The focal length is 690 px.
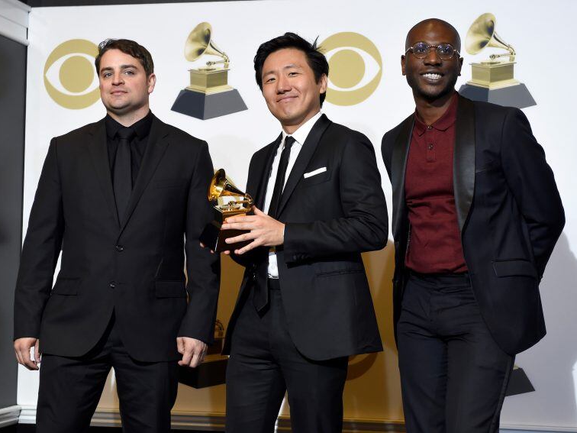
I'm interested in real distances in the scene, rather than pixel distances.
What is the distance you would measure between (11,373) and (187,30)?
95.6 inches

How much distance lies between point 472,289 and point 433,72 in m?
0.77

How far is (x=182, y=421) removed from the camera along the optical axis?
4.22 m

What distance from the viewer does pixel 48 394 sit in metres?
2.51

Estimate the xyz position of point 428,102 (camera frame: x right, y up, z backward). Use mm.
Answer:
(503, 409, -2464)

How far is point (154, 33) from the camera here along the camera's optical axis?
435 centimetres

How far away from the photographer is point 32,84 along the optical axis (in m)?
4.46

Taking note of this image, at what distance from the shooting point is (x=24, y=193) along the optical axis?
444cm

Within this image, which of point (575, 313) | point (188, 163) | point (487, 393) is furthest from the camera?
point (575, 313)

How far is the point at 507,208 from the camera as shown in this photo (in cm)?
235

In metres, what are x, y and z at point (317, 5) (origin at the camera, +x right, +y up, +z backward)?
(0.18, 1.29, -4.20)

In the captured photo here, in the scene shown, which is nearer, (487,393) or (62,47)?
(487,393)

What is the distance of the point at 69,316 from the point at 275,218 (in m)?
0.84

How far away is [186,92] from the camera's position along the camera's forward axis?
14.2 feet

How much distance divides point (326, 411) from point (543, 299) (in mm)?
2131

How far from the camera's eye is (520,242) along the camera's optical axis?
2332mm

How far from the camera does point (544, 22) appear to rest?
4012 mm

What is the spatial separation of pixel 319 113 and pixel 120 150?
781mm

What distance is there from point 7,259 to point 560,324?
11.0ft

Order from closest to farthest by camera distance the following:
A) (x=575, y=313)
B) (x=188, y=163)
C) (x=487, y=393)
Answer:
(x=487, y=393)
(x=188, y=163)
(x=575, y=313)

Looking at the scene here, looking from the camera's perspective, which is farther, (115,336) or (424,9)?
(424,9)

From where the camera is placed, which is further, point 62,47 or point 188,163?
point 62,47

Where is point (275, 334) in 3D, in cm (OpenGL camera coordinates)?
(-5, -40, -233)
